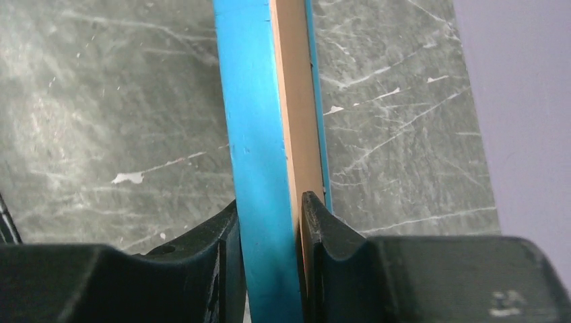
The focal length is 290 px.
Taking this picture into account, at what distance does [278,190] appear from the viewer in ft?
0.35

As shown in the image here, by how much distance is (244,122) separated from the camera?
0.10 meters

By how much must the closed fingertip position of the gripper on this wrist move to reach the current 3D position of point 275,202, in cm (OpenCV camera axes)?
(0.0, -0.3, -4.3)

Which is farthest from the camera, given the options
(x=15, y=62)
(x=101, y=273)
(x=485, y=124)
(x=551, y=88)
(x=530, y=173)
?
(x=485, y=124)

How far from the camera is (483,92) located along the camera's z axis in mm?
524

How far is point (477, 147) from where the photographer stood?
54.5 centimetres

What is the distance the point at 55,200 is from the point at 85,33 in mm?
195

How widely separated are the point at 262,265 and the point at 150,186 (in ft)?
0.99

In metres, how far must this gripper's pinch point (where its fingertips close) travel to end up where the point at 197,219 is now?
0.27

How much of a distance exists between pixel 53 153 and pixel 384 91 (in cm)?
45.6

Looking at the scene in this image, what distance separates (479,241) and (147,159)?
38.1cm

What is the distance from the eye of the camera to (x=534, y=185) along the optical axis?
493mm

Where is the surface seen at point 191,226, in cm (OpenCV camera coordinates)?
(-12.9, 8.6, 37.9)

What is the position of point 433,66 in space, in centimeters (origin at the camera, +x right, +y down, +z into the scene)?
(24.8, -16.2, 50.4)

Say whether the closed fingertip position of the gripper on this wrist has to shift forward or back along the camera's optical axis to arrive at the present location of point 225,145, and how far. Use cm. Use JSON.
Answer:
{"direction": "forward", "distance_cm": 24.1}

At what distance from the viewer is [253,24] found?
10.1 cm

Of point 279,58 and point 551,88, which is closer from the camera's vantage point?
point 279,58

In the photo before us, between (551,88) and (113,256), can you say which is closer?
(113,256)

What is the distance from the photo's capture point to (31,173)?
320 millimetres

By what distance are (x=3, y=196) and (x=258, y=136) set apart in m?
0.37

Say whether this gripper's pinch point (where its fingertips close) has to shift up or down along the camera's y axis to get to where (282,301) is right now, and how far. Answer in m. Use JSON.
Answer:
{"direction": "down", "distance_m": 0.034}

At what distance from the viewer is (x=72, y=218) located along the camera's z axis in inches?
13.16

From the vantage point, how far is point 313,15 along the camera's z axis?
426mm

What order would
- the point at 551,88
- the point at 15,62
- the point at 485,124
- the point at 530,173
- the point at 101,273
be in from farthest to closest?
the point at 485,124 > the point at 530,173 > the point at 551,88 > the point at 15,62 > the point at 101,273

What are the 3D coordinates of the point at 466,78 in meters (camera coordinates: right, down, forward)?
(0.323, -0.150, 0.531)

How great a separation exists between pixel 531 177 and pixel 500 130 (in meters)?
0.10

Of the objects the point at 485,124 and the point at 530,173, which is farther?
the point at 485,124
